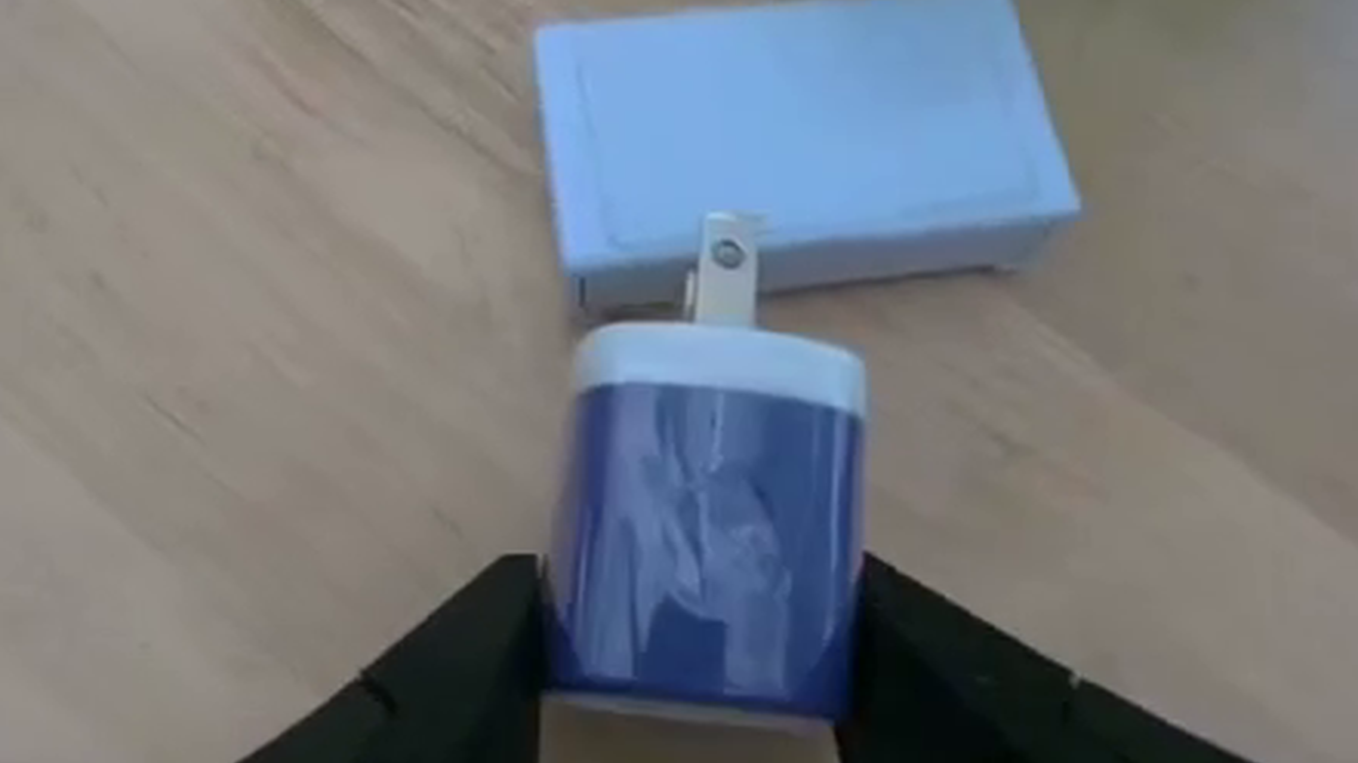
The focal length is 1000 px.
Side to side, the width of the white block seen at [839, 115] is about 3.5 cm.
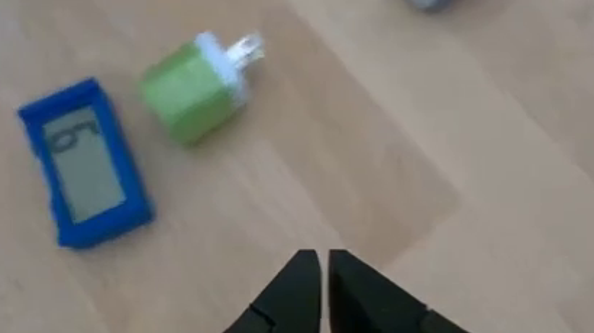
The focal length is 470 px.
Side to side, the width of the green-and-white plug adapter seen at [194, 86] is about 3.1 cm.
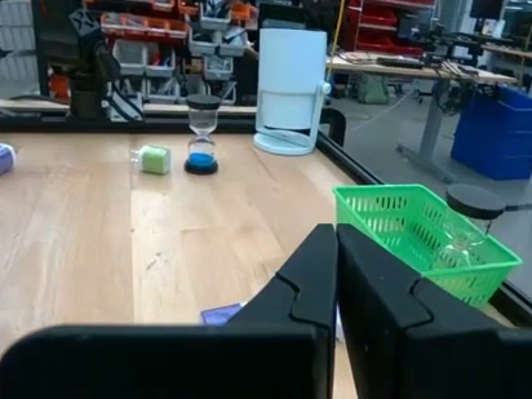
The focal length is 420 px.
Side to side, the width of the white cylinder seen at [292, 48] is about 9.9 cm.
